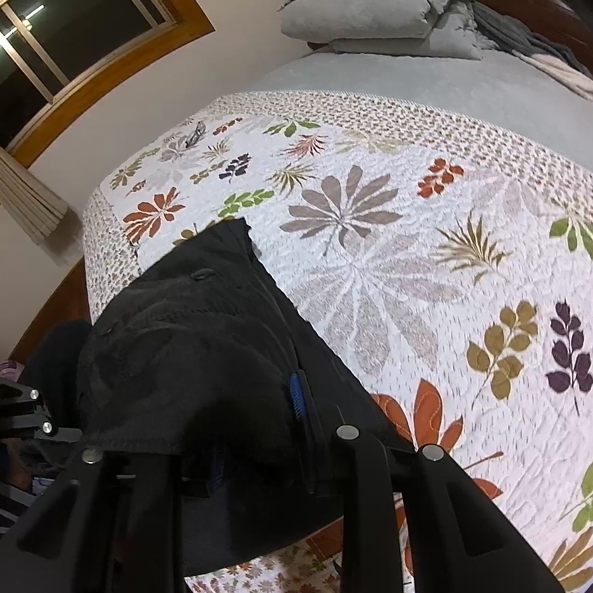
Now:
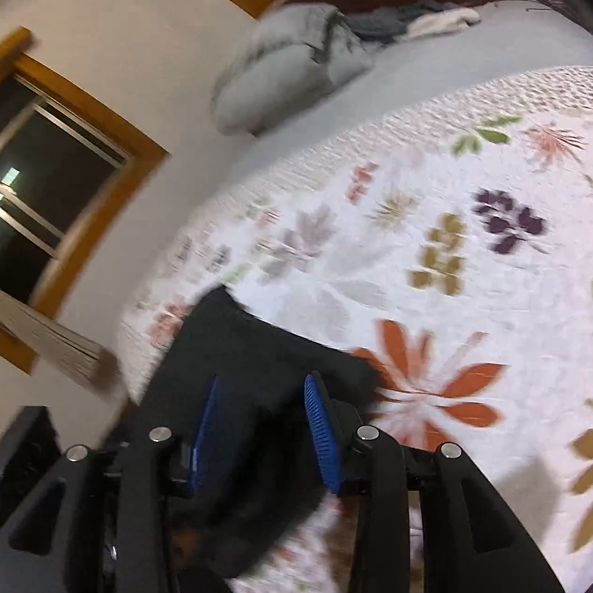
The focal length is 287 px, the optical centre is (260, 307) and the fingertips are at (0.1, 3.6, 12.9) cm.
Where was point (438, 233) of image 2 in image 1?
[512, 319]
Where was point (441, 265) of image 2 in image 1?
[501, 357]
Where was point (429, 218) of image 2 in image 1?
[511, 293]
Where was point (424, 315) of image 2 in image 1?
[467, 403]
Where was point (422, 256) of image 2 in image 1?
[490, 334]
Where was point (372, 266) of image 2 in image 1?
[434, 303]
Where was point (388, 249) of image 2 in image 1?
[457, 295]
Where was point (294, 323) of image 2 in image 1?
[318, 314]
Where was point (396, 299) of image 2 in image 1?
[447, 365]
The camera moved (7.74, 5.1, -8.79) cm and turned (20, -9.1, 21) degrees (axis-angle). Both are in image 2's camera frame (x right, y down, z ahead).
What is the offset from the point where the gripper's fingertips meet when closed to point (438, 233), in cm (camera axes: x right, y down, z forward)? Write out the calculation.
In image 1: (512, 319)
Lens distortion: too large to triangulate
Depth: about 23.5 cm
Right of the camera: about 17.4 cm
Down from the camera: about -7.2 cm
From the fingertips = (right, down, depth) - fingertips = (17.4, -7.2, 23.5) - (0.1, 3.6, 12.9) = (17.3, -10.8, 10.6) cm
Between the fingers? no
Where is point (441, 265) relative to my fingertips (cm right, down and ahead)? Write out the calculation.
In image 1: (501, 357)
Lens distortion: too large to triangulate
Depth: about 21.5 cm
Right of the camera: about 16.0 cm
Down from the camera: about -3.7 cm
From the fingertips = (right, down, depth) - fingertips = (16.0, -3.7, 21.5) - (0.1, 3.6, 12.9) = (15.9, -7.3, 8.6) cm
Between the fingers? no
